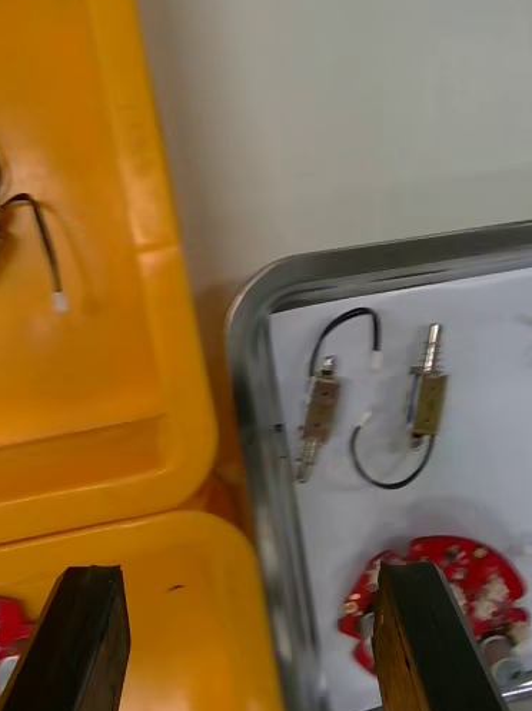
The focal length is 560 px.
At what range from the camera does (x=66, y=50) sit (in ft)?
0.792

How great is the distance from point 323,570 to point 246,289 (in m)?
0.148

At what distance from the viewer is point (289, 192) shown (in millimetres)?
263

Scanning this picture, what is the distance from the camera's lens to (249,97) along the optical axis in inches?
10.07

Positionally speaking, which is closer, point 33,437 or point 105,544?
point 105,544

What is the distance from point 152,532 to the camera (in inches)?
8.15

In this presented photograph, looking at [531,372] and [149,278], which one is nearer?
[149,278]

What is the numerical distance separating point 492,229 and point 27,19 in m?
0.227

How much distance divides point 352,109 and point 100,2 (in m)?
0.127

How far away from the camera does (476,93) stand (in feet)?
0.881

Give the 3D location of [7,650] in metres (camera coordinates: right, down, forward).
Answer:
(-0.121, 0.138, 0.268)

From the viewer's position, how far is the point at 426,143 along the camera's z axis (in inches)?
10.57

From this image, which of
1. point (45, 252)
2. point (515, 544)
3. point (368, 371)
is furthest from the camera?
point (515, 544)

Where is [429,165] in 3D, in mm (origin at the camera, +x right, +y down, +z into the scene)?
(80, -93, 270)

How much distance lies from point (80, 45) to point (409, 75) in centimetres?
15.5

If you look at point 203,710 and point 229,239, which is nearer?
point 229,239

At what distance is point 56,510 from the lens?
0.665 feet

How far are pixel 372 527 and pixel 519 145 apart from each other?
204mm

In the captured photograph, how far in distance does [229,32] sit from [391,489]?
9.21 inches

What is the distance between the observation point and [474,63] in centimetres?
26.6

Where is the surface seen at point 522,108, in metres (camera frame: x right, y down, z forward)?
(0.128, -0.123, 0.272)

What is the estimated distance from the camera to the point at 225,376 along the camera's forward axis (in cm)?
26.8

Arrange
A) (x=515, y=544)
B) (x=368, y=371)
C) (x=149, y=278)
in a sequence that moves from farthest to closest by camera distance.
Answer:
(x=515, y=544)
(x=368, y=371)
(x=149, y=278)
